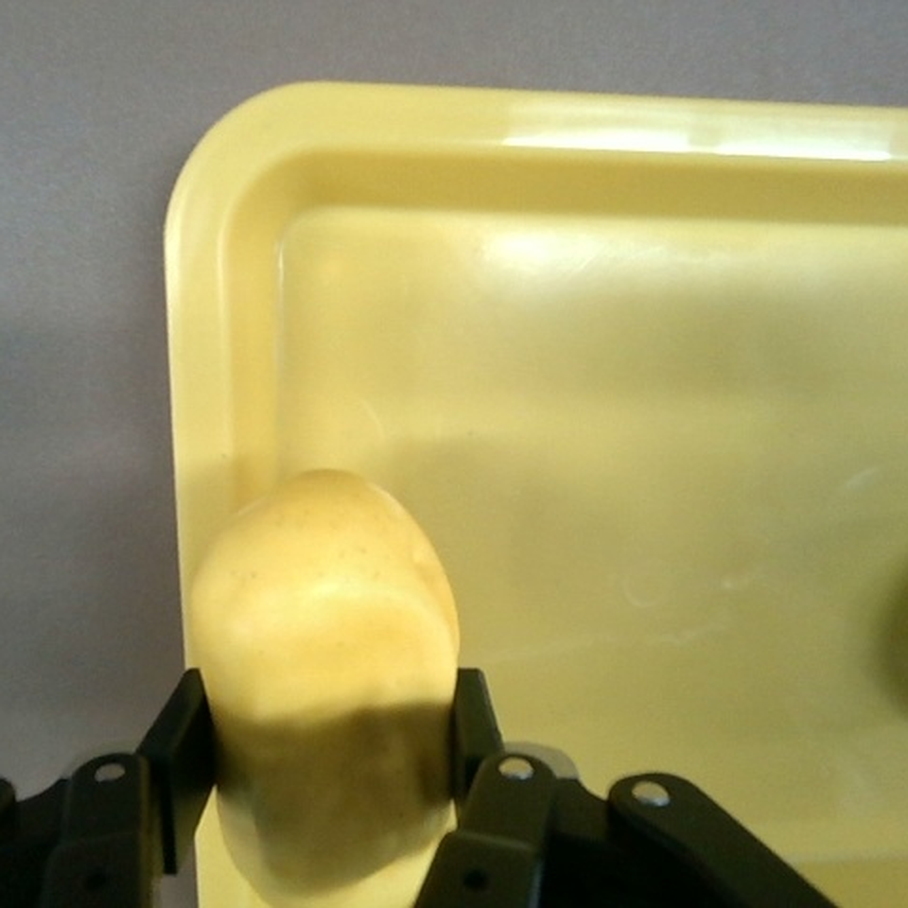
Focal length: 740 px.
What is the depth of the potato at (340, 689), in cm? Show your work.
Real size ~ 4.5 cm
Endpoints: (207, 689), (453, 689)
Size in the image = 453 - 207 = 246 px
Distance = focal length * real size / size in the image = 740 * 4.5 / 246 = 13.5 cm
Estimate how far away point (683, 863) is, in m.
0.09
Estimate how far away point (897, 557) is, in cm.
23.4
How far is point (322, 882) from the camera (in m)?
0.13
